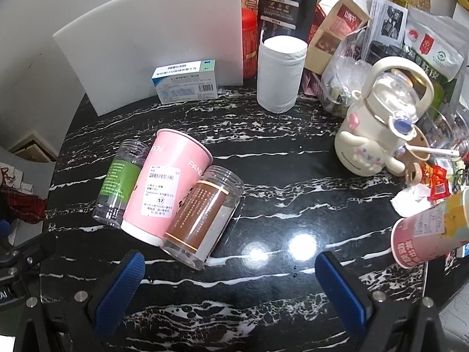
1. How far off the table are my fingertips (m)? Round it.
0.14 meters
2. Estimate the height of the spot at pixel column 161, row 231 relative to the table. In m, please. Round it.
0.04 meters
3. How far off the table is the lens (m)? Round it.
0.27 meters
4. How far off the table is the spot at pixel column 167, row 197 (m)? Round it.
0.06 meters
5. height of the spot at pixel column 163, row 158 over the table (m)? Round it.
0.08 meters
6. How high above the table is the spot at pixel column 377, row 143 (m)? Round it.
0.10 meters
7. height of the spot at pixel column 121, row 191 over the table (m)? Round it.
0.05 meters
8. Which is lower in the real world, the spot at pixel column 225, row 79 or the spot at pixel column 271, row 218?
the spot at pixel column 271, row 218
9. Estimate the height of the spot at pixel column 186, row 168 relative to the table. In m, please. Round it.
0.06 meters
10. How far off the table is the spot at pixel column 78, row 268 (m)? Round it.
0.00 meters
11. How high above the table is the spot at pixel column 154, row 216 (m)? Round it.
0.06 meters
